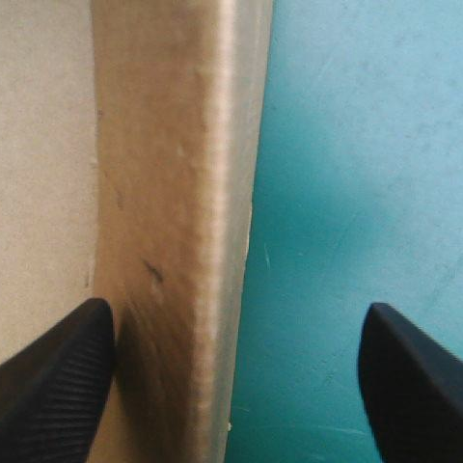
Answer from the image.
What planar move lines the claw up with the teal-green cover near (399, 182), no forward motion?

right 0.057 meters; up 0.023 meters

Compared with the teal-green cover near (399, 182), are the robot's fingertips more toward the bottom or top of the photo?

bottom

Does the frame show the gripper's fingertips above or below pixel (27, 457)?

above

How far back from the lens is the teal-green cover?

roughly 0.168 meters

